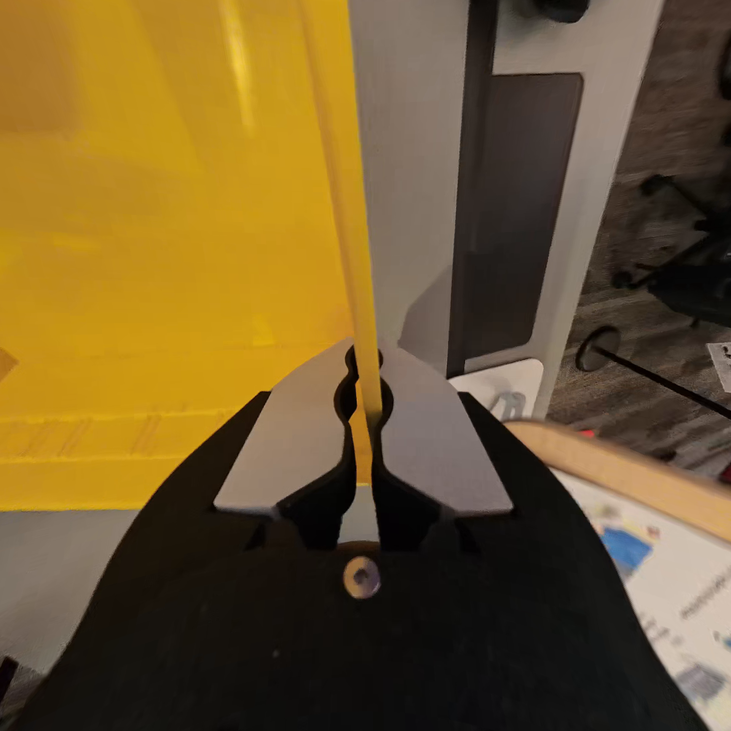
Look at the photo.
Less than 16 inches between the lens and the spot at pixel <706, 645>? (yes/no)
yes
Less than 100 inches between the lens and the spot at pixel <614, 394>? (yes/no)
yes
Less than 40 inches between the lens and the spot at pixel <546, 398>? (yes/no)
yes
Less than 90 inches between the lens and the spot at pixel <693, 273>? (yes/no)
yes
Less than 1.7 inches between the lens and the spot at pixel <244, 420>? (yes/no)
no
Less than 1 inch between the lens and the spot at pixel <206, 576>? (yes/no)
no
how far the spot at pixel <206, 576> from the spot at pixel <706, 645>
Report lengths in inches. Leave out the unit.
13
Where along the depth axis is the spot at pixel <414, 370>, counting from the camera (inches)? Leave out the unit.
4
